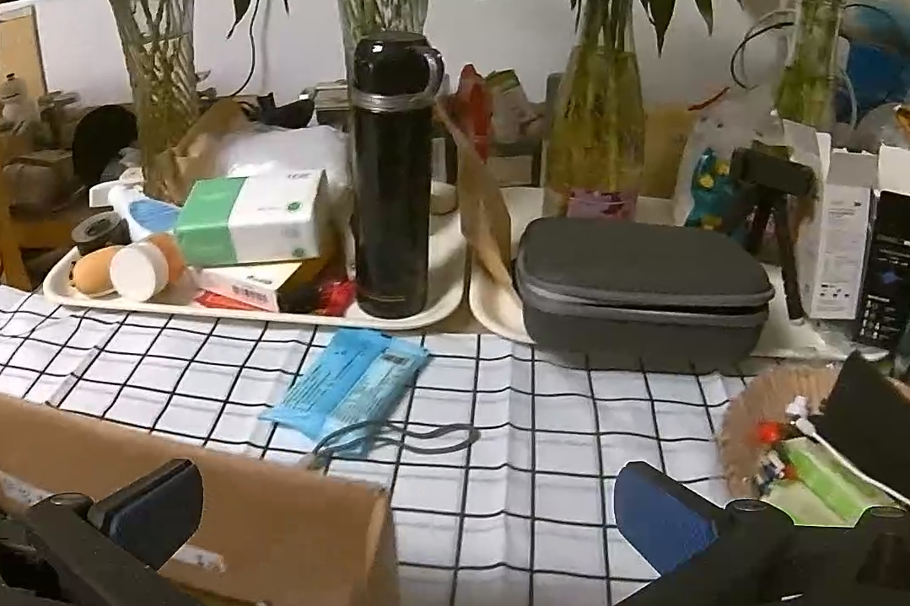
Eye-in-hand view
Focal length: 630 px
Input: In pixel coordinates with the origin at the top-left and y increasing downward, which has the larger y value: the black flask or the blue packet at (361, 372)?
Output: The blue packet.
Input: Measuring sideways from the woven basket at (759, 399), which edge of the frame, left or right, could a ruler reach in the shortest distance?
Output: Right.
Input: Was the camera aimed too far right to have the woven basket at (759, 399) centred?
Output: No.
